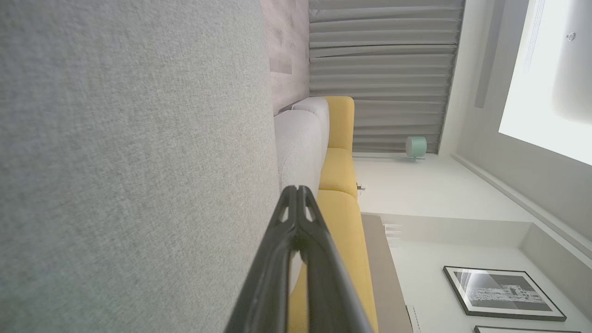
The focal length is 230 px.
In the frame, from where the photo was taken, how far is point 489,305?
1.378 meters

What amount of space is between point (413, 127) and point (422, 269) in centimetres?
244.5

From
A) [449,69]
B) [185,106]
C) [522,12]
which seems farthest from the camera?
[449,69]

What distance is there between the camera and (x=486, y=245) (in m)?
1.925

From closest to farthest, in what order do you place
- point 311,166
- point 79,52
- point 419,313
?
point 79,52
point 311,166
point 419,313

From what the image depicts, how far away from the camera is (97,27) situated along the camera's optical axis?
102 mm

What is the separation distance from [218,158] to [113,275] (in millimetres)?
117

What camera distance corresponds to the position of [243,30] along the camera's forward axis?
0.265 meters

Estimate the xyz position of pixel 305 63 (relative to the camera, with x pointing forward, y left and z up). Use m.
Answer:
(2.942, -0.128, 1.481)

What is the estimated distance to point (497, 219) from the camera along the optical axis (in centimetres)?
183.6

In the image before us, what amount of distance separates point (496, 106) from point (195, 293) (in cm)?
358.2

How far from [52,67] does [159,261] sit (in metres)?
0.115

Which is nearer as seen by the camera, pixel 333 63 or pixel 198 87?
pixel 198 87

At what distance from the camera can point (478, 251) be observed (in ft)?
6.147

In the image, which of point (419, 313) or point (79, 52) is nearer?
point (79, 52)

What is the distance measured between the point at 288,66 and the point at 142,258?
2.164 m

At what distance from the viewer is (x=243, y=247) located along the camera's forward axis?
0.263 m

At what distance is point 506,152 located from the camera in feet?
7.908

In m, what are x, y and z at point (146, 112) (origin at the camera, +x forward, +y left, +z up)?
(0.130, 0.087, 0.038)

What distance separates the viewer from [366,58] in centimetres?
320.6

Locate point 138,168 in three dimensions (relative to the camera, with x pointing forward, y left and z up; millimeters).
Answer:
(126, 89, 5)

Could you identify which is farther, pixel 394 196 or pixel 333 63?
pixel 333 63

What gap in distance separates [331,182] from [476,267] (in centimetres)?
131.1
